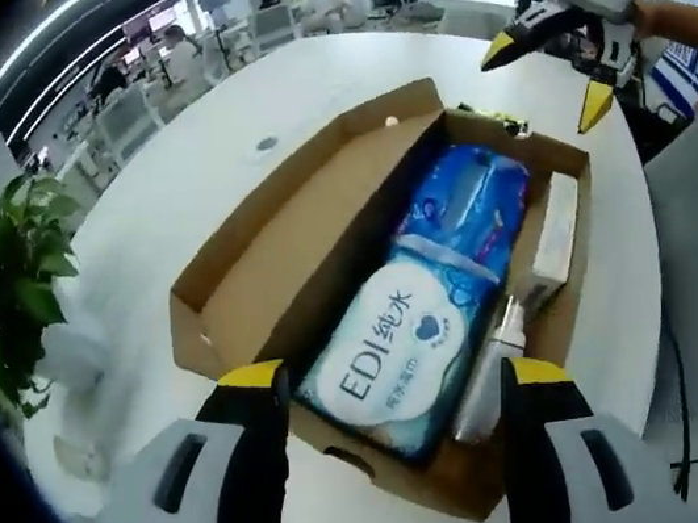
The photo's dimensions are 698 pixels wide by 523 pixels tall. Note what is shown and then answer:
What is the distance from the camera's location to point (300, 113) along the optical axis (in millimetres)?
459

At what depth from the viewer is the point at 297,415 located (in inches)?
5.77

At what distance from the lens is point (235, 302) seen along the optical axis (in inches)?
8.47

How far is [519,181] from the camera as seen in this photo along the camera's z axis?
22.1 centimetres

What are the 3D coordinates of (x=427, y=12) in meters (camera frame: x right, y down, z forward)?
(1.003, -3.631, 2.729)

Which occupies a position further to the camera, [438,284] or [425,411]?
[438,284]

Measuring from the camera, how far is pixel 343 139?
1.131 feet

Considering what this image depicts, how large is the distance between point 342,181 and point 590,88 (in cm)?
23.5

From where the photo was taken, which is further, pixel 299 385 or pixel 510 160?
pixel 510 160

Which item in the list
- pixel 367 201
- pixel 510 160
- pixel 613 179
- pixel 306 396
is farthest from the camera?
pixel 613 179

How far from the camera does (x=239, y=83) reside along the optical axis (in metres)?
0.683

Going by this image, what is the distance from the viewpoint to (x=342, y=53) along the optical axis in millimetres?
630

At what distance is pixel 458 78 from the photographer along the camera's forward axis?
0.433 meters

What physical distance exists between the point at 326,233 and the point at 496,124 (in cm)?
18.5

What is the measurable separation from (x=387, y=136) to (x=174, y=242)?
1.092 ft

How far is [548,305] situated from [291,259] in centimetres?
19.5

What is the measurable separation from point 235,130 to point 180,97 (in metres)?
2.273

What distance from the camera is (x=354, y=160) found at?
277 millimetres

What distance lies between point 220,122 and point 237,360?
1.920 ft

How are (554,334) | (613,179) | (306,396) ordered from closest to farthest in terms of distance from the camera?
(554,334), (306,396), (613,179)

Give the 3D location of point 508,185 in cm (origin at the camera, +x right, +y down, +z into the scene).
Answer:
(14.3, -6.8, 21.6)

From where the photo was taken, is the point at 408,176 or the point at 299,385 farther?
the point at 408,176

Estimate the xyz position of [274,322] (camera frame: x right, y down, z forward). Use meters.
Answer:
(-0.045, 0.036, 0.159)
